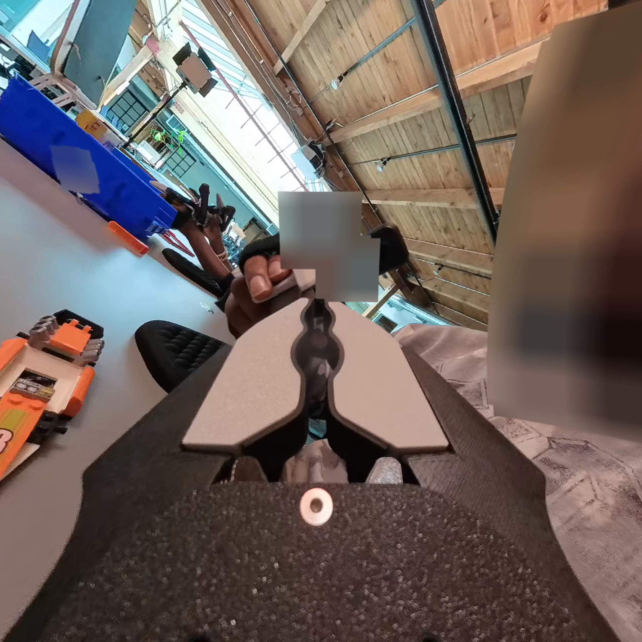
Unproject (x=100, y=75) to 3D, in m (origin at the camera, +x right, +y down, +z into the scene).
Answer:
(-0.697, -0.777, 0.853)

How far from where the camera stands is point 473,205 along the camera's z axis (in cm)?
327.4

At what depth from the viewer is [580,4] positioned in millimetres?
1698

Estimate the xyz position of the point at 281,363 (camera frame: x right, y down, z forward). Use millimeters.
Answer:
(-13, 14, 86)

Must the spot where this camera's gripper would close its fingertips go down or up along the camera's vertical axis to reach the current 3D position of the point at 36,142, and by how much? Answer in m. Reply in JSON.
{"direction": "up", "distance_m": 0.317}

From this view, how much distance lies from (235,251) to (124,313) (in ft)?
16.113

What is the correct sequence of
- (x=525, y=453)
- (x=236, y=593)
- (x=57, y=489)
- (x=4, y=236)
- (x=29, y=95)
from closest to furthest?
(x=236, y=593), (x=57, y=489), (x=525, y=453), (x=4, y=236), (x=29, y=95)

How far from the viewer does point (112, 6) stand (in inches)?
30.09

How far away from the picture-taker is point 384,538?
1.78 inches

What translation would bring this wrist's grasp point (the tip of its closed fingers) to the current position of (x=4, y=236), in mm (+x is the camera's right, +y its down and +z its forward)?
(-291, -68, 105)

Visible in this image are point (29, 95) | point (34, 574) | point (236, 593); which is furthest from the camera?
point (29, 95)

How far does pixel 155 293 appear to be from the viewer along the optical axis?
0.415 metres

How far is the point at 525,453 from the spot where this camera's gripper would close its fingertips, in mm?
212

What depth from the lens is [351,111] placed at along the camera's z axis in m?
4.060

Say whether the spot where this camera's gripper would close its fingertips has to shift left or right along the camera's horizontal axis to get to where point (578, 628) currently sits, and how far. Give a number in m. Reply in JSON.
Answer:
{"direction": "right", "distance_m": 0.039}

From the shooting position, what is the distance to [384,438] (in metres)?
0.065

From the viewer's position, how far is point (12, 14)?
4.517 meters

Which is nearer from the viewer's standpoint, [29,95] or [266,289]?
[266,289]

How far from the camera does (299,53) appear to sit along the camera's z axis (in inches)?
153.12

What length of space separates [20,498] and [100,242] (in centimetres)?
41.4

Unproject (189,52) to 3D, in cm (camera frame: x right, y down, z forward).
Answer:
(-115.1, -235.0, 235.6)

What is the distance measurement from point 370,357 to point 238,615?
0.218 ft

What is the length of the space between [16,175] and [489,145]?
3.735 m

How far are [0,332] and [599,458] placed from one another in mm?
417

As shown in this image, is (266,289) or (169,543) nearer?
(169,543)

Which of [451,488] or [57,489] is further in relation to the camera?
[57,489]

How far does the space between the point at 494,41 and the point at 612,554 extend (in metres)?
3.356
